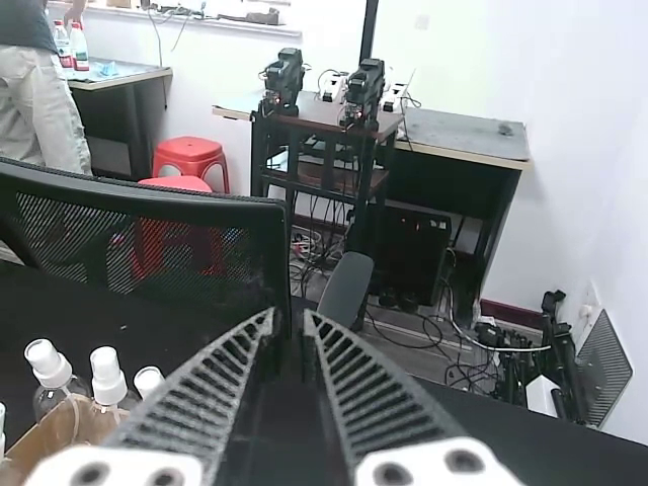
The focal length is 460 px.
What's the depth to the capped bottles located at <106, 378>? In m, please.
That's 0.297 m.
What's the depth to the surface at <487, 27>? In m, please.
That's 1.376 m.
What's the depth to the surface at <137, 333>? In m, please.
That's 0.531 m.
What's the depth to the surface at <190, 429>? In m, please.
That's 0.085 m.
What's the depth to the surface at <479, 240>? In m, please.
That's 1.657 m.
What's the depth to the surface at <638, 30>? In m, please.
That's 1.222 m.
